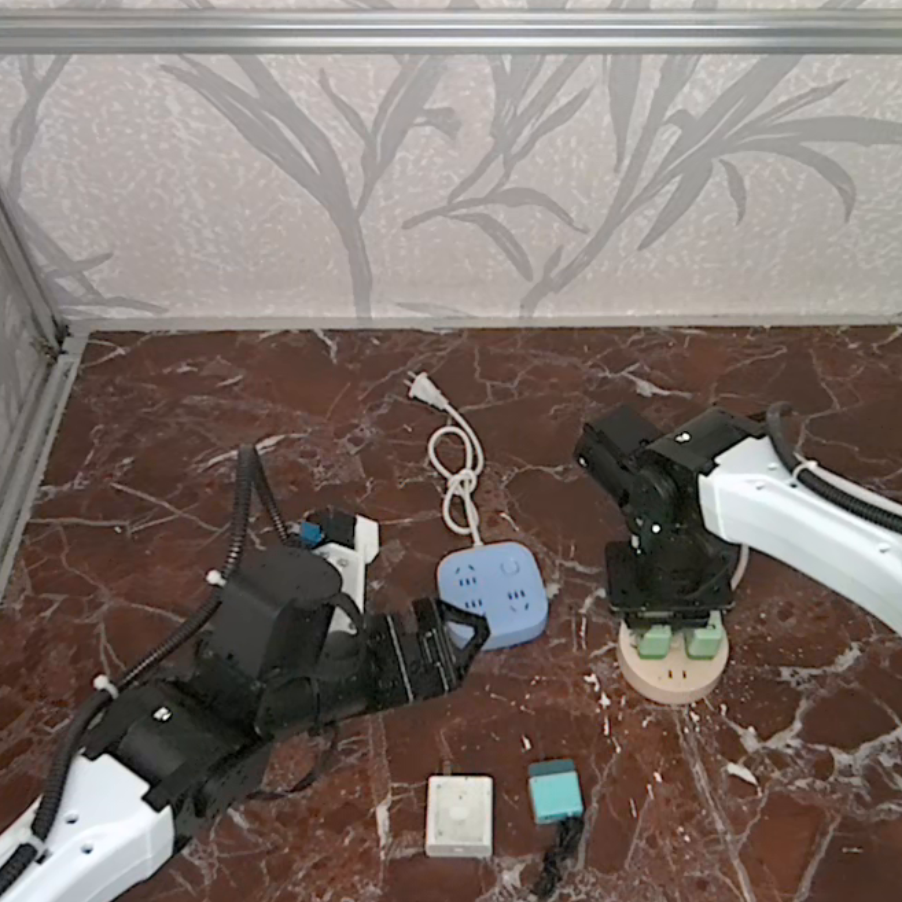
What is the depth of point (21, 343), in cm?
123.9
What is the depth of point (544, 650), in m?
0.968
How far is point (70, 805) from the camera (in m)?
0.518
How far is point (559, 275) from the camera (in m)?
1.230
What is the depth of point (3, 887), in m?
0.475
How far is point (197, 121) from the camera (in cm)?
106.7
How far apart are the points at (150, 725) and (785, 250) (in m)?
0.925
